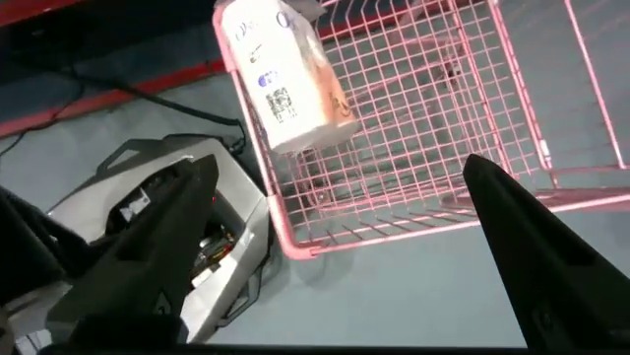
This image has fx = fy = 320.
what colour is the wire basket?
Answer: the wire basket is pink.
Looking at this photo, would you say the pack near (x=285, y=80) is nearer to the camera than point (x=298, y=266)? Format: JSON
Answer: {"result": true}
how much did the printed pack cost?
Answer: can't tell from the photo
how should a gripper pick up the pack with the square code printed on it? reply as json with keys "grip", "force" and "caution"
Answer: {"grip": "close the jaws across its narrower sides", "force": "gentle, as the wrapping looks soft", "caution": "lift it clear of the wire rim before moving sideways"}
Can you tell if point (x=132, y=38) is more than 0.67 m away from the camera? Format: JSON
Answer: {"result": true}
